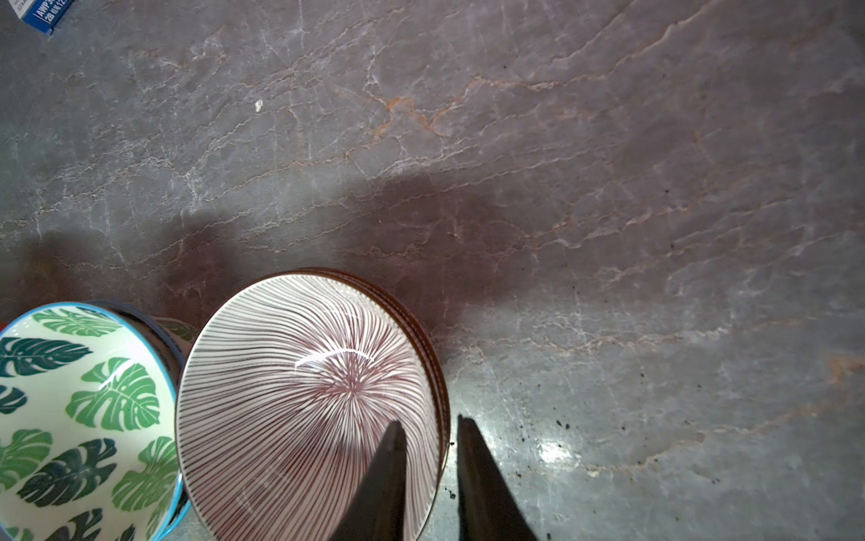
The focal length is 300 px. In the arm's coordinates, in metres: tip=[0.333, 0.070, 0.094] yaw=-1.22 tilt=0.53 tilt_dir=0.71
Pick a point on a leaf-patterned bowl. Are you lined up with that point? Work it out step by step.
Leaf-patterned bowl: at (88, 451)
Where the gripper would land: (442, 402)
Gap right in the picture ≈ -0.210 m
Gap up in the picture ≈ -0.049 m
Picture right, in the arm's axes = (cos(yaw), sin(yaw)) = (cos(-1.22), sin(-1.22)) = (0.344, -0.939)
Picture up, in the arm's axes = (-sin(yaw), cos(yaw)) = (0.939, 0.344)
Move = gap right × picture right + gap up × picture up = -0.210 × (0.344, -0.939) + (-0.049) × (0.939, 0.344) = (-0.118, 0.180) m
New position = tip + move = (0.333, 0.070) + (-0.118, 0.180) = (0.215, 0.250) m
Length of the move = √((-0.118)² + 0.180²) = 0.215 m
Lined up (within 0.02 m)? 0.215 ≥ 0.02, so no
